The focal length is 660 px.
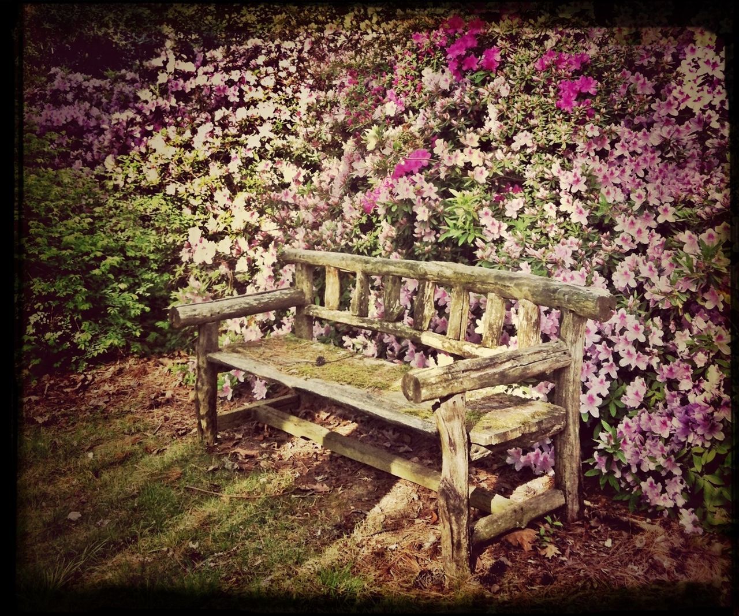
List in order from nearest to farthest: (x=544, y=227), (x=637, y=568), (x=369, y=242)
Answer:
(x=637, y=568) → (x=544, y=227) → (x=369, y=242)

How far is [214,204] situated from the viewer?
493 centimetres

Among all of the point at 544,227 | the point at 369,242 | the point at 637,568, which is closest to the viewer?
the point at 637,568

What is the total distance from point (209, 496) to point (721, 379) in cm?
253

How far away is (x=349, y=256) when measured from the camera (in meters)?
3.87

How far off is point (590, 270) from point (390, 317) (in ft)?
3.61

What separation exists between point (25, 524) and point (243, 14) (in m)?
3.15

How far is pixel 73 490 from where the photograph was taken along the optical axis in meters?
3.53

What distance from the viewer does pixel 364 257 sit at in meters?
3.76

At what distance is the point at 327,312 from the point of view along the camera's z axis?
159 inches

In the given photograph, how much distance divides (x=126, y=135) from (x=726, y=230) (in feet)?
13.2

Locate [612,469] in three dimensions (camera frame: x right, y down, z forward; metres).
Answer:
(1.16, 0.77, 3.12)

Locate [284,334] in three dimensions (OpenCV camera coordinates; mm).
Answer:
(-563, 176, 4332)

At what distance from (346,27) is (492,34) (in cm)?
85

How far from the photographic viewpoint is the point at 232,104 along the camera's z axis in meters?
4.92

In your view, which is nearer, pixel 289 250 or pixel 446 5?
pixel 446 5

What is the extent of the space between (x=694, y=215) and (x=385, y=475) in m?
2.04

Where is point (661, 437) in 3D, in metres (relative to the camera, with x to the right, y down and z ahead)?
(1.32, 0.59, 2.97)

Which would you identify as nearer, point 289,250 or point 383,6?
point 383,6

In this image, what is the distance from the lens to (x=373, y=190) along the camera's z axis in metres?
4.00

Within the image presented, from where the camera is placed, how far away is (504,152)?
141 inches

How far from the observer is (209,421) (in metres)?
3.98

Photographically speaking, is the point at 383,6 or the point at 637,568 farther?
the point at 383,6
